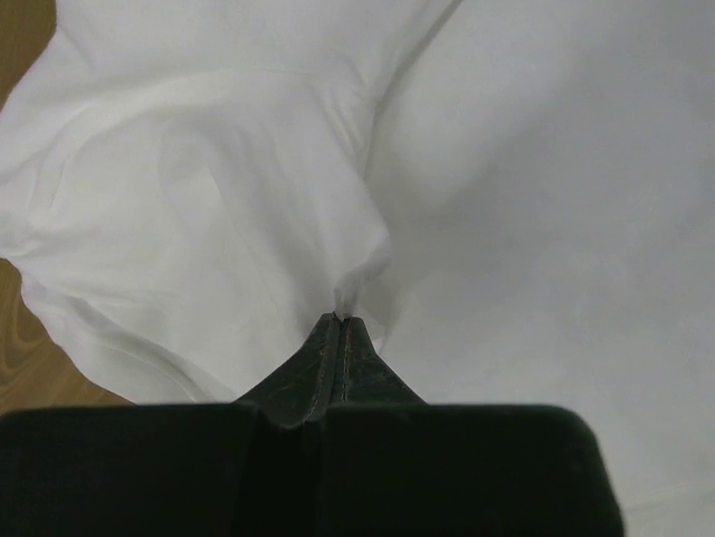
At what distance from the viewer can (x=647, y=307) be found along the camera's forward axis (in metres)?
0.159

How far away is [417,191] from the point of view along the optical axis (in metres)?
0.169

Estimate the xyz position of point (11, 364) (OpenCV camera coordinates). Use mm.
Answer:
(-244, 62, 302)

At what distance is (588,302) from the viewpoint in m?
0.164

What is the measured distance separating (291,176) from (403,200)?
0.153 ft

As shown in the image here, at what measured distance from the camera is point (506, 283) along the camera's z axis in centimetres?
17.1

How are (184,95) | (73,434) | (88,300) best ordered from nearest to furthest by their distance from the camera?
(73,434) → (184,95) → (88,300)

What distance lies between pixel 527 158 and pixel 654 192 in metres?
0.043

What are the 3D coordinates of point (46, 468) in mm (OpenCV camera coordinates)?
(-23, 14, 31)

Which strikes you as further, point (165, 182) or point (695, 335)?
point (165, 182)

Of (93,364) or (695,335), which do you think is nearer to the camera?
(695,335)

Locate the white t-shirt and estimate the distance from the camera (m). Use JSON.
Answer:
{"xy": [257, 213], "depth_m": 0.184}

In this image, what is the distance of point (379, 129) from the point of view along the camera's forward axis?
0.165 meters

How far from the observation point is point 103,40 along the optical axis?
7.06 inches

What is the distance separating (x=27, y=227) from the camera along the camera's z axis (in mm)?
222

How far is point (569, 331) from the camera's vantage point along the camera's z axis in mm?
170

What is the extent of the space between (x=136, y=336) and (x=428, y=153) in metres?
0.175

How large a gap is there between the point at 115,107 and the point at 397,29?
0.127m
